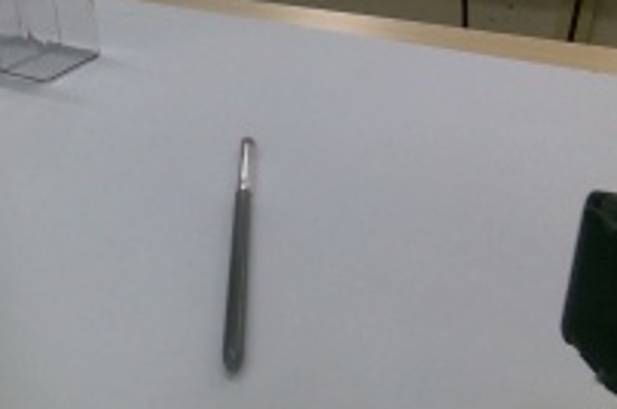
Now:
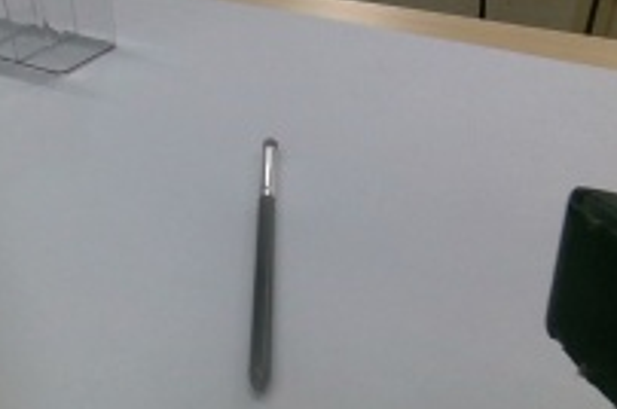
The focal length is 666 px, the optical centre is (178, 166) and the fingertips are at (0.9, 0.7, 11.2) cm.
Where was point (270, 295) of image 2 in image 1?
[246, 283]
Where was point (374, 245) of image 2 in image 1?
[350, 235]
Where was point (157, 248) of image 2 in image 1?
[136, 242]
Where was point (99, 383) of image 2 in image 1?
[78, 370]
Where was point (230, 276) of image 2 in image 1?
[207, 266]
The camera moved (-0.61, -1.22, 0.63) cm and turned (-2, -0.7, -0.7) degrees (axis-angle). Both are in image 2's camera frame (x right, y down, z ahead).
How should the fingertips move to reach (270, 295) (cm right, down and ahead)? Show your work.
Match in image 1: (246, 283)
Lens distortion: small
Without the rotation = (246, 283) rotated by (2, 0.7, 0.7) degrees = (253, 260)
Shift in y = 260 - 295 = -35 px
Pixels from centre = 260 - 166 = 94 px
Depth = (focal length · move down - pixels from centre · move ahead) / shift = (666 · (-1.22) - 94 · 0.63) / (-35) = (-812.52 - 59.22) / (-35) = -871.74 / (-35) = 24.9 cm
Right of the camera = (x - centre x) · depth / focal length = (270 - 178) · 24.9 / 666 = 3.4 cm
Down from the camera = (y - centre y) · depth / focal length = (295 - 166) · 24.9 / 666 = 4.8 cm
Offset = (right, down, depth) - fingertips = (3.4, 4.8, 24.9) - (0.9, 0.7, 11.2) = (2.5, 4.1, 13.7) cm
Between the fingers? no
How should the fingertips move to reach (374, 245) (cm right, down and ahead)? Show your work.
Match in image 1: (350, 235)
Lens distortion: small
Without the rotation = (350, 235) rotated by (2, 0.7, 0.7) degrees = (357, 214)
Shift in y = 214 - 245 = -31 px
Pixels from centre = 214 - 166 = 48 px
Depth = (focal length · move down - pixels from centre · move ahead) / shift = (666 · (-1.22) - 48 · 0.63) / (-31) = (-812.52 - 30.24) / (-31) = -842.76 / (-31) = 27.2 cm
Right of the camera = (x - centre x) · depth / focal length = (374 - 178) · 27.2 / 666 = 8.0 cm
Down from the camera = (y - centre y) · depth / focal length = (245 - 166) · 27.2 / 666 = 3.2 cm
Offset = (right, down, depth) - fingertips = (8.0, 3.2, 27.2) - (0.9, 0.7, 11.2) = (7.1, 2.5, 16.0) cm
Between the fingers? no
